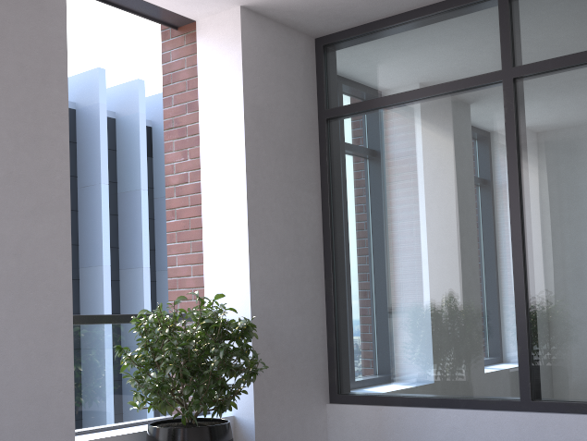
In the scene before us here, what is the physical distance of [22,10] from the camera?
3.59 metres

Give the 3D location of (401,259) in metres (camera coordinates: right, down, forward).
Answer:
(0.66, 0.24, 5.07)

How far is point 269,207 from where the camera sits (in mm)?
4935

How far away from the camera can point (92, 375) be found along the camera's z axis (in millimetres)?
4115

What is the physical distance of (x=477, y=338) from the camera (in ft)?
15.6

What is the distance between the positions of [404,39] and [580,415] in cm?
243

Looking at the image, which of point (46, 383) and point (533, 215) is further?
point (533, 215)

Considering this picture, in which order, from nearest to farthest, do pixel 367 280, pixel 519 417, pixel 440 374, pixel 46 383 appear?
pixel 46 383 < pixel 519 417 < pixel 440 374 < pixel 367 280

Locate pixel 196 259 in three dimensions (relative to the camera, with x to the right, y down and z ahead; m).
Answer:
(-0.59, 0.24, 4.96)

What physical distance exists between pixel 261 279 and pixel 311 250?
0.57 m

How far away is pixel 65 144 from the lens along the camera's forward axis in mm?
3702

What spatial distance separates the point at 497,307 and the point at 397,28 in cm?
183

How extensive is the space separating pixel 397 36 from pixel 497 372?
2123 mm

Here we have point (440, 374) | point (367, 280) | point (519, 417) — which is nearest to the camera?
point (519, 417)

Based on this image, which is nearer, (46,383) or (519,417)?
(46,383)

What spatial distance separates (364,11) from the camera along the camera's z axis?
5.12 m

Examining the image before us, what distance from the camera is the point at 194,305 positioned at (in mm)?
4937

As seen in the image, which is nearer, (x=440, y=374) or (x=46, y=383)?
(x=46, y=383)

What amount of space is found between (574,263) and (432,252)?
0.82 meters

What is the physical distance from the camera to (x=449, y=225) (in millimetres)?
4907

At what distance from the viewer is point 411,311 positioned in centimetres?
500

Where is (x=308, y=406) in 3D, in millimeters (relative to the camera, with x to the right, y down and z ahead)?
(92, 1154, 5053)

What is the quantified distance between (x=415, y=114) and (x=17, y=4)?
2.49m
